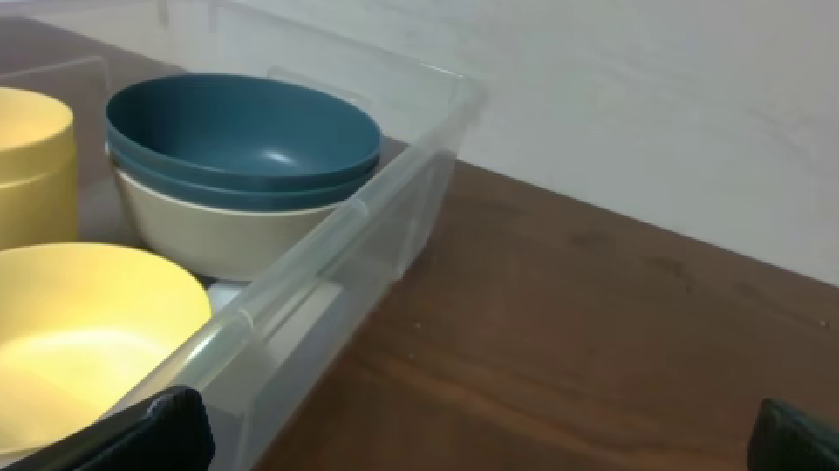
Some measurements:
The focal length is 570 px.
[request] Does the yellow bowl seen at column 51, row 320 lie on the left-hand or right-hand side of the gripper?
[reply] I'd say left.
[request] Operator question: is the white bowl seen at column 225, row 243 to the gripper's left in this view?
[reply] yes
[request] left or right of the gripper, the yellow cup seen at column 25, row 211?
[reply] The answer is left.
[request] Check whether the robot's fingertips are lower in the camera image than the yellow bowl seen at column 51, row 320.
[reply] Yes.
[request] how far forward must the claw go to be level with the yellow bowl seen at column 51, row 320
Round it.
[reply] Around 6 inches to go.
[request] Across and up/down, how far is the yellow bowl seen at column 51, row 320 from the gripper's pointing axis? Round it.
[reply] Move the gripper 8 inches left and 3 inches down.
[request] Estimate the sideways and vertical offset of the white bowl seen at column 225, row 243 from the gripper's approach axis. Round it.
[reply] In the tool frame, pointing the fingers straight at the white bowl seen at column 225, row 243 calls for a shift of 6 inches left and 3 inches down.
